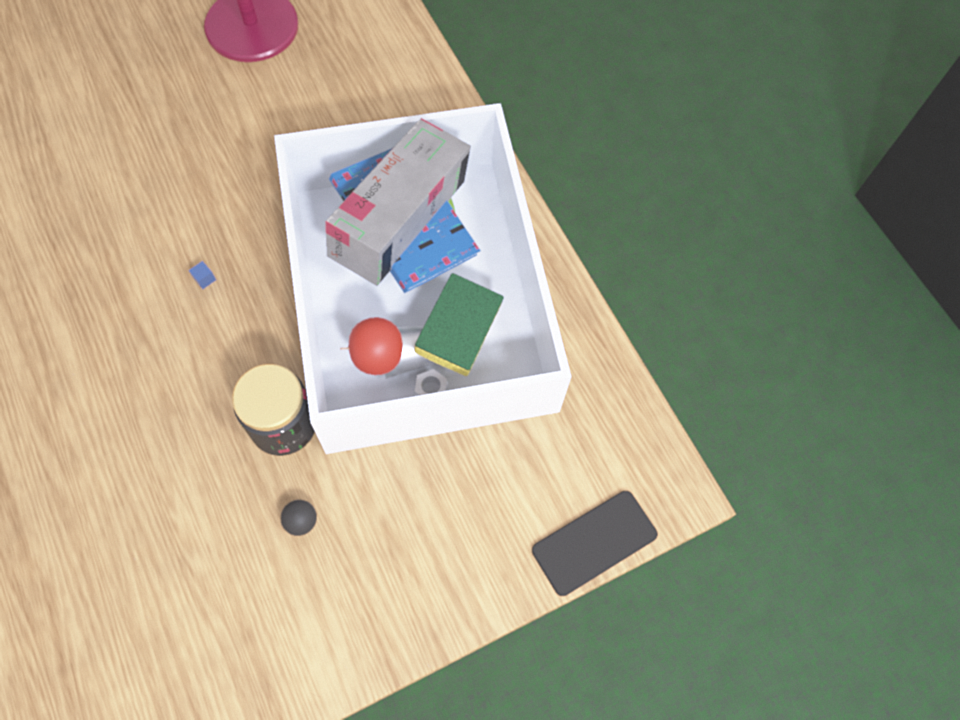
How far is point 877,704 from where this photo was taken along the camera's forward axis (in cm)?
179.7

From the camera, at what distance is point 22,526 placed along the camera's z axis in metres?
1.018

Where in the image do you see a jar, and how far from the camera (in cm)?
(273, 409), 97.2 cm

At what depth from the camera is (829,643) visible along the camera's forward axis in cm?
184.3

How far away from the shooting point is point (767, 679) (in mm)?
1811

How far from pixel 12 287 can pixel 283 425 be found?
18.46 inches

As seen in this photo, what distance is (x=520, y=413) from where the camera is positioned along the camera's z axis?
1.068 meters

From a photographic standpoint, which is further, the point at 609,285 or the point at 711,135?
the point at 711,135

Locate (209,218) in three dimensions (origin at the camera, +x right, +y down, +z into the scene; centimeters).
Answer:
(-37.9, -19.8, 119.3)

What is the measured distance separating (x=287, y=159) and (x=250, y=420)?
37.5 centimetres

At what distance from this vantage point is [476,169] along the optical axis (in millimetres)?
1234

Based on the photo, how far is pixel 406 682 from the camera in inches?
37.81

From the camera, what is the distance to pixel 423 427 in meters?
1.044

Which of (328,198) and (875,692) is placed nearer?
(328,198)

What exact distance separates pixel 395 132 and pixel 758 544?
1302 millimetres

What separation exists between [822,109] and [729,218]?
1.576 feet

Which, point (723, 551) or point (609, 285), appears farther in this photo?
point (609, 285)

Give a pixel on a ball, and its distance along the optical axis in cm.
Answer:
(298,517), 98.8 cm

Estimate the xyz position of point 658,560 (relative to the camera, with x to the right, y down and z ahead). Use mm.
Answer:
(399, 449, 1904)
